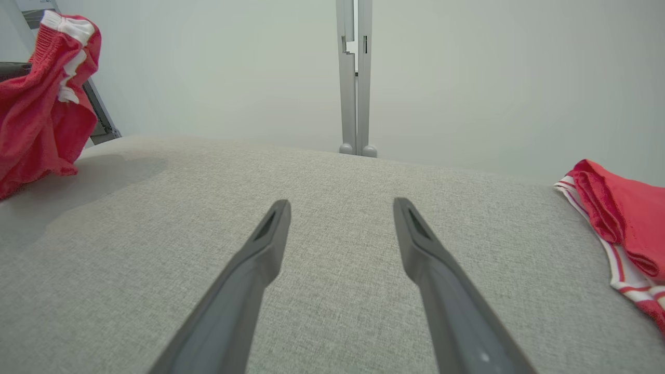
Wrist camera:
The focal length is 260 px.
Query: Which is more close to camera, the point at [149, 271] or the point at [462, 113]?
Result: The point at [149, 271].
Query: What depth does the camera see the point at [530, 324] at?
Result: ~15.6 cm.
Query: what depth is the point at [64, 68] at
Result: ~26.3 cm.
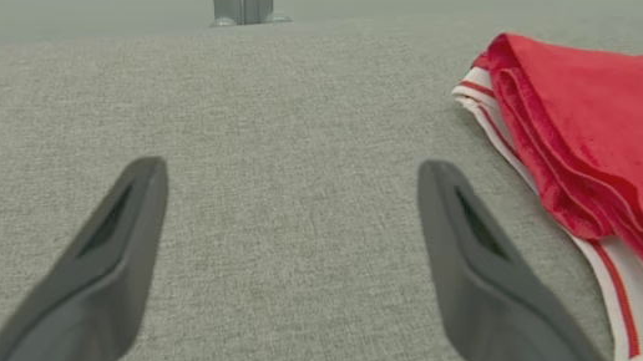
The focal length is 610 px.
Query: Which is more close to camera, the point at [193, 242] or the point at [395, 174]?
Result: The point at [193, 242].
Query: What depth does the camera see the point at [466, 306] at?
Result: ~9.1 cm.
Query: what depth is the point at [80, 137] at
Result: ~29.1 cm.
